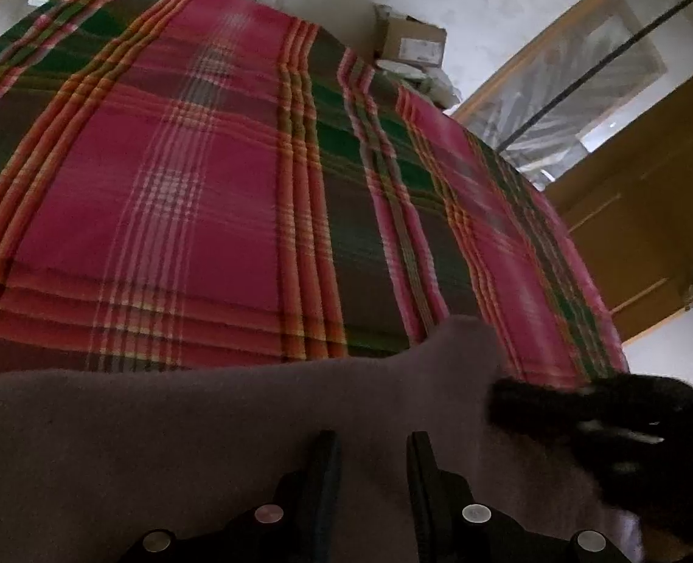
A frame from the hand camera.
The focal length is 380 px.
Check if the surface at (255, 109) is closer to camera than the surface at (666, 218). True or false? Answer: True.
What's the depth to the surface at (282, 109) in centimetres? Leave out the unit. Answer: 24.1
How far is the surface at (195, 332) from me, looking through this camera in centimetres? Leave out the unit. Answer: 12.2
